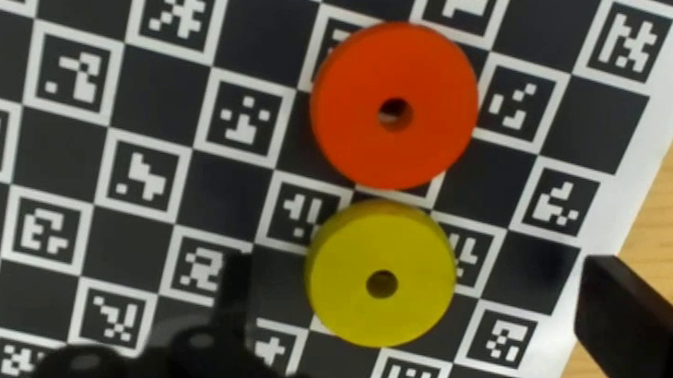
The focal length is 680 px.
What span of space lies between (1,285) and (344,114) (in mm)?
97

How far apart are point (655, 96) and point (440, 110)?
54 mm

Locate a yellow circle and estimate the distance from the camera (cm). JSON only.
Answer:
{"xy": [348, 252], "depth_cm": 16.0}

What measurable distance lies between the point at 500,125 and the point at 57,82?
0.10 meters

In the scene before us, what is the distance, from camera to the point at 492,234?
0.17 metres

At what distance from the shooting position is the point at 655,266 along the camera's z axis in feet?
0.63

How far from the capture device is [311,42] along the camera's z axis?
0.15 meters

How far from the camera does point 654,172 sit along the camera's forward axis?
0.17 meters

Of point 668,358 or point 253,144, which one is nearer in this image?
point 668,358

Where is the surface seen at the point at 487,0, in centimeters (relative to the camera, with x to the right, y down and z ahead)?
(3.3, -4.2, 15.3)

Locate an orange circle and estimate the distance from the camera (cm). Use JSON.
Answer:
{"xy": [360, 86], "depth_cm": 14.7}

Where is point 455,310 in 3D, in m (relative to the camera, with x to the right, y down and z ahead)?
(0.031, 0.032, 0.178)

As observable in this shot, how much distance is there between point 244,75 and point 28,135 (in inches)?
2.09

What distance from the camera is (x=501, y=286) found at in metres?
0.18

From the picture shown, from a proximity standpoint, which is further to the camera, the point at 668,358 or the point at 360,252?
the point at 360,252

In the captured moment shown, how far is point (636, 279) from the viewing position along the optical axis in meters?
0.15

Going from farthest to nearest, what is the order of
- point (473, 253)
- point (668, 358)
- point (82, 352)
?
point (473, 253), point (668, 358), point (82, 352)

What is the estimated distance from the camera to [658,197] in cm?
18.7

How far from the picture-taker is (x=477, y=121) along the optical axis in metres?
0.16
